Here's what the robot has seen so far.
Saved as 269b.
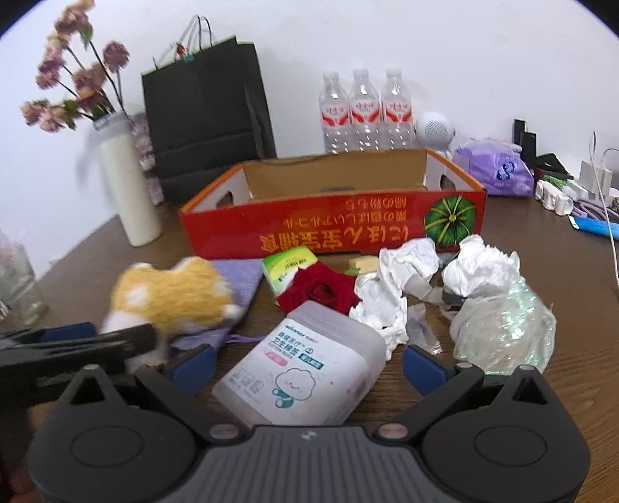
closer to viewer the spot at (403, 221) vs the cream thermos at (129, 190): spot at (403, 221)
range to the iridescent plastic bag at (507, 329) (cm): 12.8
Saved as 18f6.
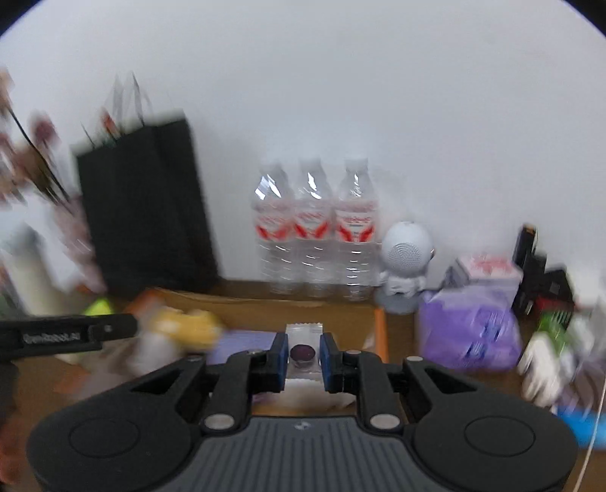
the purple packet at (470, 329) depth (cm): 29.4
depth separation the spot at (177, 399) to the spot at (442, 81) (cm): 23.7
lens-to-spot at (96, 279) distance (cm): 53.5
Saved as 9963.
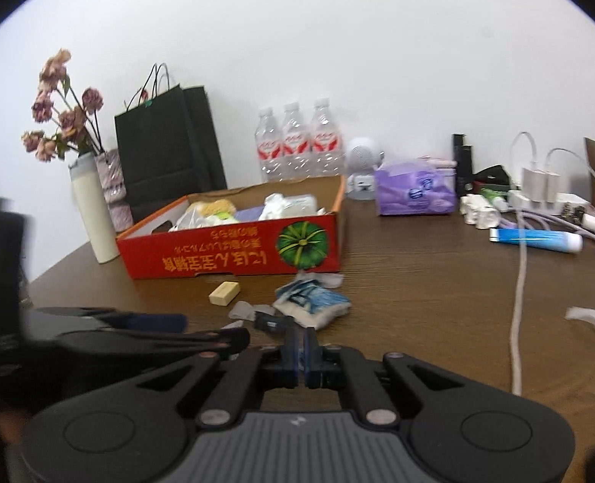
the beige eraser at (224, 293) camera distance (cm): 29.5
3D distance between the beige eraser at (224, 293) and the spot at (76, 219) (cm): 102.1
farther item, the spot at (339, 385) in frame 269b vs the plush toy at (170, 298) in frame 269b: plush toy at (170, 298) in frame 269b
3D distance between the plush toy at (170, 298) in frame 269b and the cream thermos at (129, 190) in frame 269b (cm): 30.1
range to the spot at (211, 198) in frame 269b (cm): 35.4
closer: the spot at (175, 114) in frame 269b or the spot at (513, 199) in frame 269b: spot at (513, 199) in frame 269b
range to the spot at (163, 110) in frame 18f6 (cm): 40.8
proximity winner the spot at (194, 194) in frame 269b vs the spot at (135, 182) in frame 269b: spot at (135, 182) in frame 269b
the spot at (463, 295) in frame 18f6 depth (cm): 31.5
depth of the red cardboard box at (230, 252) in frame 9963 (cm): 33.1
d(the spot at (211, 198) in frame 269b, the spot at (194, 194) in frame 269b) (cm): 25.6
